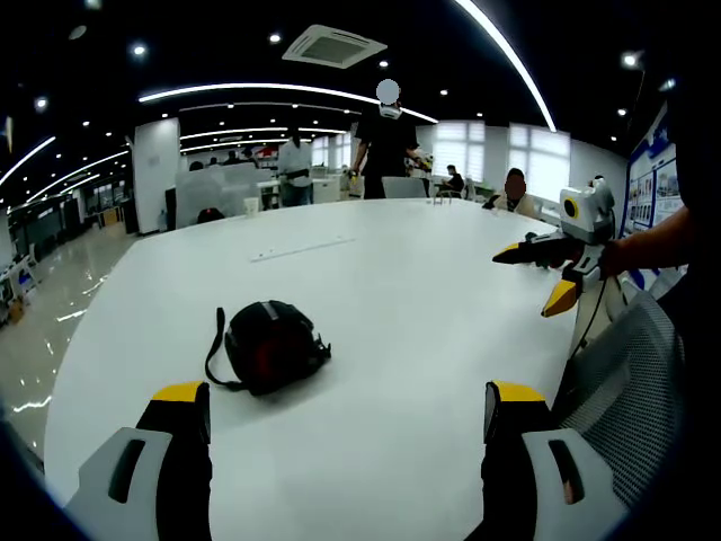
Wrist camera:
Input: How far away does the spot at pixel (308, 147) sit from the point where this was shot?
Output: It's roughly 2685 mm from the lens.
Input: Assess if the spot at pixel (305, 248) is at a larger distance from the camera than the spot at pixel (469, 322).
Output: yes
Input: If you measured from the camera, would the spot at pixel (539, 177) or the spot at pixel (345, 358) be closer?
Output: The nearer one is the spot at pixel (345, 358).
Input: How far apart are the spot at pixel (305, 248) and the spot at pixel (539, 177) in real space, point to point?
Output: 5334 mm
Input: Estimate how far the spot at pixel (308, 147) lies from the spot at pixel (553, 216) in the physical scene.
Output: approx 3170 mm
